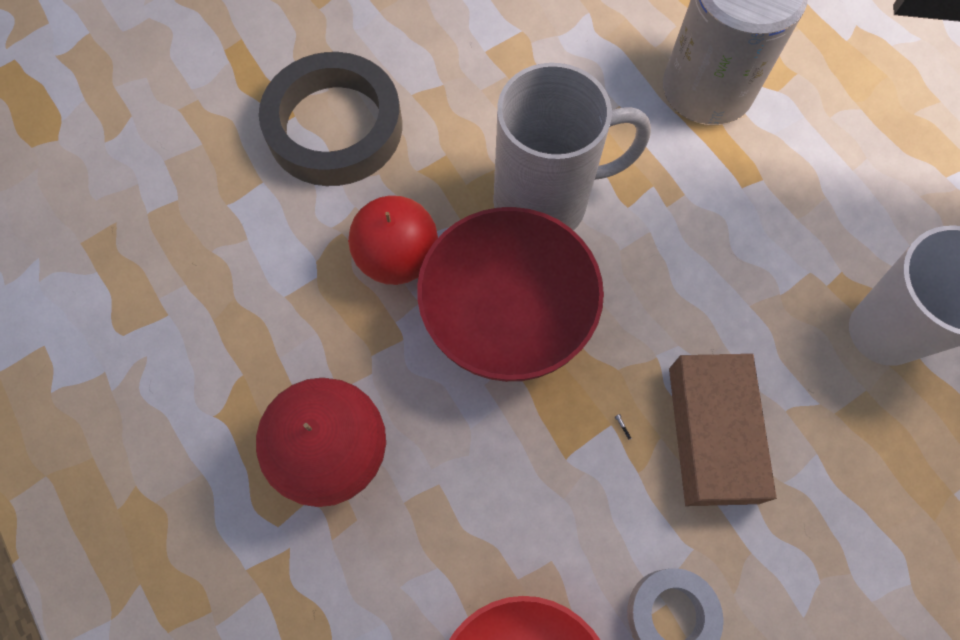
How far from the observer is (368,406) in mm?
453

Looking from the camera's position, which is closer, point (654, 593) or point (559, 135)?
point (654, 593)

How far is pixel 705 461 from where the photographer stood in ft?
1.523

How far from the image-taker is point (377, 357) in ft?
1.709

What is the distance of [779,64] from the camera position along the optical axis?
0.610 m

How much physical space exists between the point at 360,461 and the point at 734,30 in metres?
0.368

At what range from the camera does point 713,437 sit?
1.540 ft

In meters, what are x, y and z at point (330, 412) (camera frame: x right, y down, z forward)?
(-0.088, 0.054, 0.434)

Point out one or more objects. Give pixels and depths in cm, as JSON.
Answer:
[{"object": "cup", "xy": [898, 311], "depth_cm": 45.7}]

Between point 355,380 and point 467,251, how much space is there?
0.119m

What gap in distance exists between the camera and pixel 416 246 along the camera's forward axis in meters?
0.497

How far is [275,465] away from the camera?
1.414 ft

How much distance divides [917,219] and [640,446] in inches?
11.07

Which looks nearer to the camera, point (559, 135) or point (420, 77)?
point (559, 135)

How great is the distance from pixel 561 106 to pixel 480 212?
0.091 m

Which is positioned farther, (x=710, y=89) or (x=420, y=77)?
(x=420, y=77)

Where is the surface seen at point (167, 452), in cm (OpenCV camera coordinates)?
(-21.0, 8.9, 49.7)

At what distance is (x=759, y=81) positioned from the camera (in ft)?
1.785
